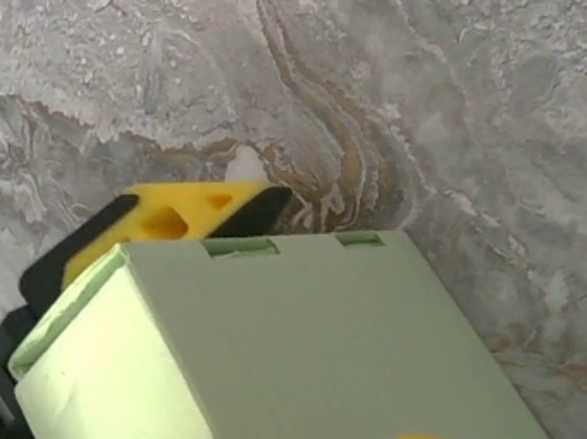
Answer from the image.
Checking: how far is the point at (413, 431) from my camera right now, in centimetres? 12.8 cm
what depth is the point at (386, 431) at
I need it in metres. 0.123 m
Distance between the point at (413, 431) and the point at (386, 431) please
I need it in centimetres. 0.8 cm
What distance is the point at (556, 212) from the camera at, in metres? 0.161 m
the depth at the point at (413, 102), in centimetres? 18.4 cm
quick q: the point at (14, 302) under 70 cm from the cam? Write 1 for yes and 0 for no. 1
